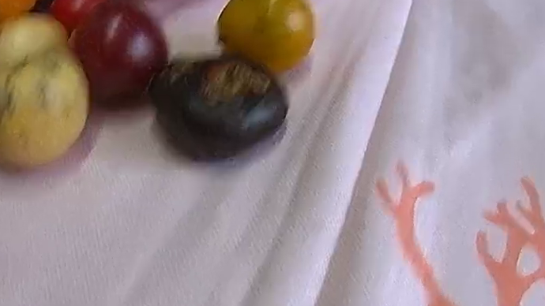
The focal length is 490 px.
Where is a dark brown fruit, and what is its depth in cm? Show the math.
Location: (216, 106)
Endpoints: (157, 113), (286, 101)
Size in the image = √((286 − 157)² + (113 − 101)²) = 130 px
True size ≈ 4.3 cm
Distance = focal length × true size / size in the image = 490 × 4.3 / 130 = 16.2 cm
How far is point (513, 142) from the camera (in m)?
0.158
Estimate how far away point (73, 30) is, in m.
0.192
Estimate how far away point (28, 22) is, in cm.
17.4
